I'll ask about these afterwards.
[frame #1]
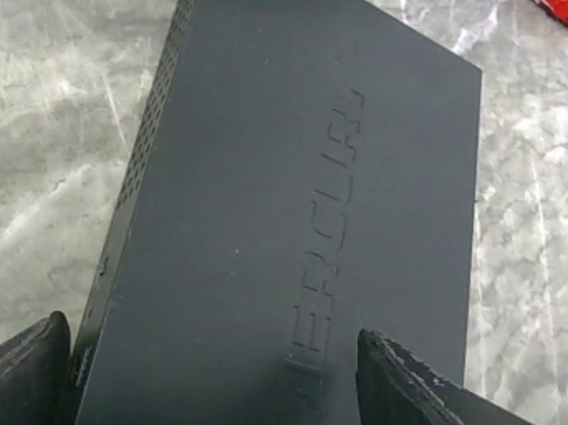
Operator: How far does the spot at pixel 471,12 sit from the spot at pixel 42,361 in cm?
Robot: Approx. 22.6 cm.
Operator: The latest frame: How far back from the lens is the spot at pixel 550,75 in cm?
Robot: Approx. 29.0 cm.
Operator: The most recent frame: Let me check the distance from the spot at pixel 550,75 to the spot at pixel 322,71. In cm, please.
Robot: Approx. 15.1 cm.
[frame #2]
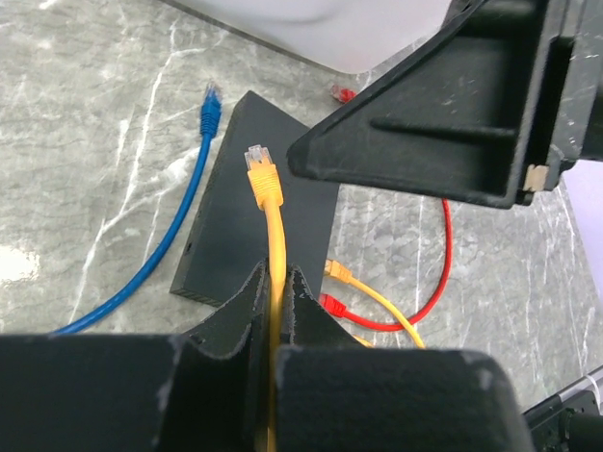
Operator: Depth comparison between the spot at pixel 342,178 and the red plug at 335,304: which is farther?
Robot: The red plug at 335,304.
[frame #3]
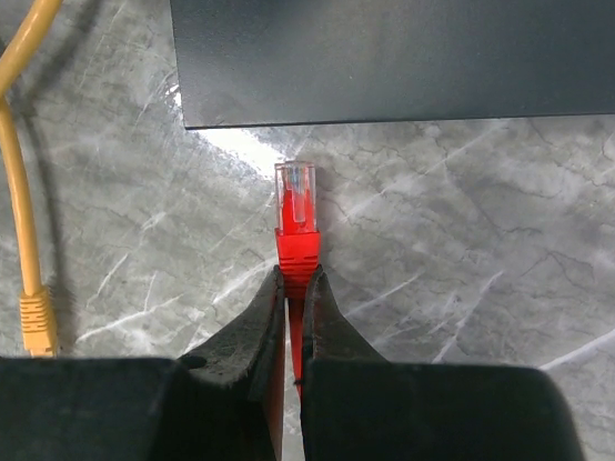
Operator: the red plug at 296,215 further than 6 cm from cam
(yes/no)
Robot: Yes.
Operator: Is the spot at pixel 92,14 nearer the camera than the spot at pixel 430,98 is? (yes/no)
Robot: No.
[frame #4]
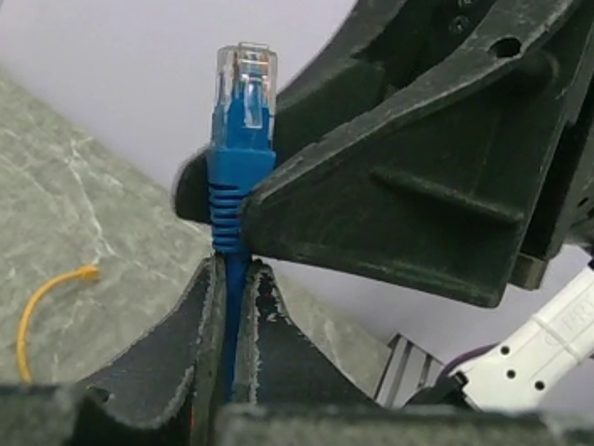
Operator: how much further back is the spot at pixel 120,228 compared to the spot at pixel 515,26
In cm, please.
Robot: Approx. 58.5 cm.
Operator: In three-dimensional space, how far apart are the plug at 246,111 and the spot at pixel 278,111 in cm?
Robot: Approx. 3.2 cm.
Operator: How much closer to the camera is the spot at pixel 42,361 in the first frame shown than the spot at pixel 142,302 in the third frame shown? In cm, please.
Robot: 4.8 cm.
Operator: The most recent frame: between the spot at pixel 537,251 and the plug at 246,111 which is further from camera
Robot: The spot at pixel 537,251.
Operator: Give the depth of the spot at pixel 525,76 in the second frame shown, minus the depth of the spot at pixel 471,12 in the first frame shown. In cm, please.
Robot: -15.4 cm.
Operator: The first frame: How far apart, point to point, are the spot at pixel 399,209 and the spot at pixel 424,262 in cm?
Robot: Approx. 1.6 cm.
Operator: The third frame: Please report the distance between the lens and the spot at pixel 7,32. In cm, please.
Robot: Approx. 14.7 cm.
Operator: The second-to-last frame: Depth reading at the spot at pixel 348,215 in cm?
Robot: Approx. 14.4 cm.
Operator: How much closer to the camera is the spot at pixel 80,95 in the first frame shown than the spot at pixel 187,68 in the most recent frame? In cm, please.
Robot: 66.1 cm.
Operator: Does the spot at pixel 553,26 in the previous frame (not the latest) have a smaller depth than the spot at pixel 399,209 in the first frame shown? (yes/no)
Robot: Yes.
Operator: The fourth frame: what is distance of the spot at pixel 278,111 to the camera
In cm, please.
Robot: Approx. 16.5 cm.
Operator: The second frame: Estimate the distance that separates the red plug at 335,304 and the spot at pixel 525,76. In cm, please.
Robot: Approx. 21.1 cm.
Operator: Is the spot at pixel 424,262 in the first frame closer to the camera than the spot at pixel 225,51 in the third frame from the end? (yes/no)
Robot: Yes.
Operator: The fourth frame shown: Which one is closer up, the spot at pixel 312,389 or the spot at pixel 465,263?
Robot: The spot at pixel 312,389.
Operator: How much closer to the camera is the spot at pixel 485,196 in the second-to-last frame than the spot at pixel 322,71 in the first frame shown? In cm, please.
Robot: 4.8 cm.
